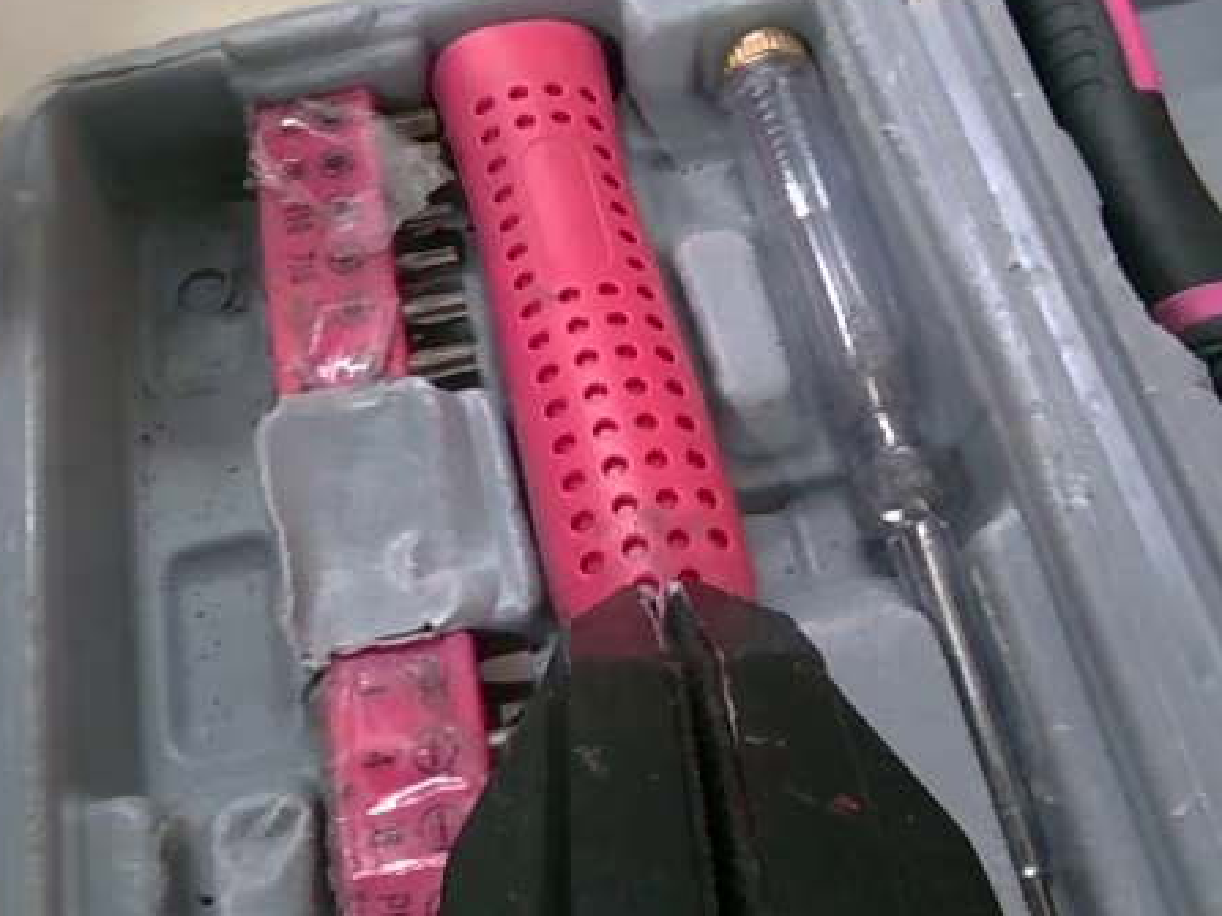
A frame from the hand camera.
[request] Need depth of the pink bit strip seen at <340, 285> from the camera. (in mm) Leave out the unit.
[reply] 130
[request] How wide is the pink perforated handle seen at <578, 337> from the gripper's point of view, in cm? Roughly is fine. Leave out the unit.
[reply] 2
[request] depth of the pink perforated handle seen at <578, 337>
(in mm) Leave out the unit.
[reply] 124
